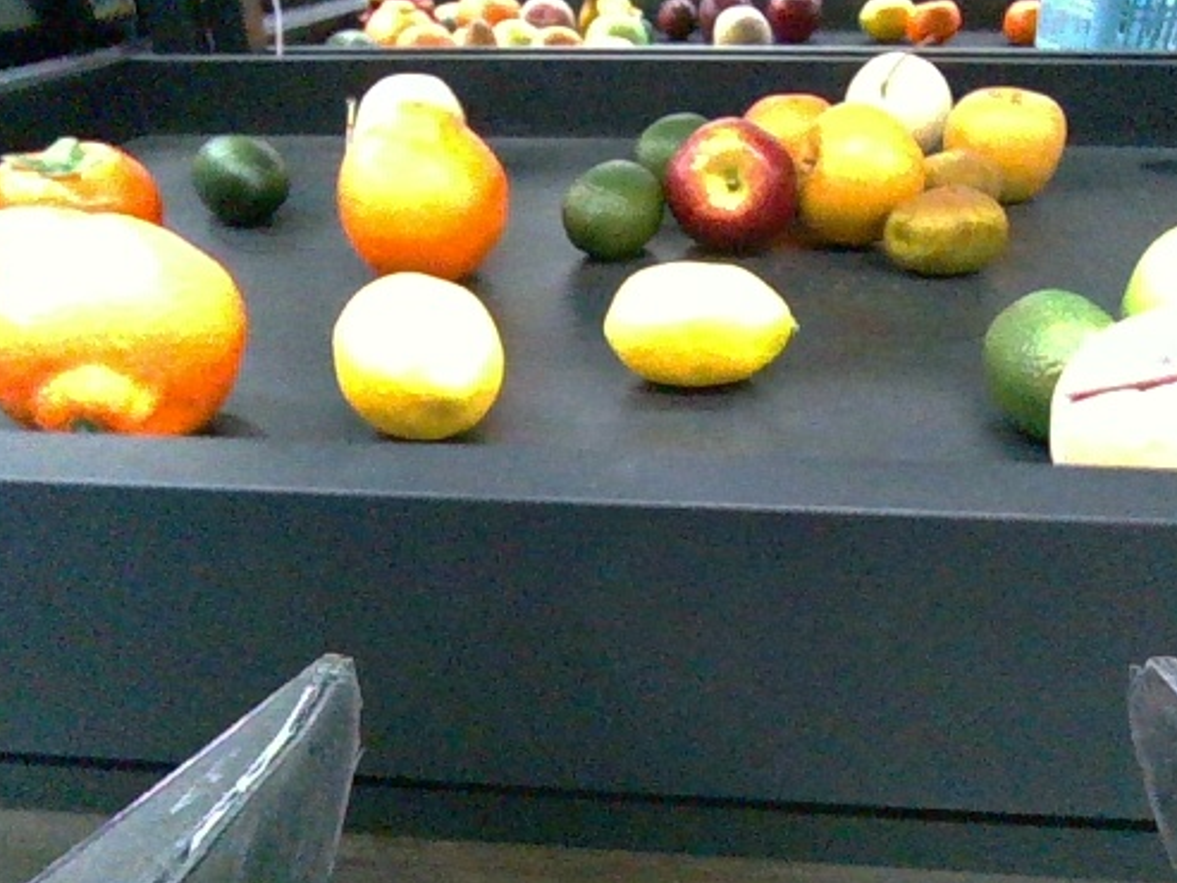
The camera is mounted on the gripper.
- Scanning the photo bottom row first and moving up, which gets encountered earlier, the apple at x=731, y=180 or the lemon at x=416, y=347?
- The lemon.
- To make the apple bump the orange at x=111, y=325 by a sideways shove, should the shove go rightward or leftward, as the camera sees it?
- Leftward.
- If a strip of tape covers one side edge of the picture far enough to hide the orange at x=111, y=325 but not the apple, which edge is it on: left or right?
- Left.
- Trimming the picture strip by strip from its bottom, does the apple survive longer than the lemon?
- Yes.
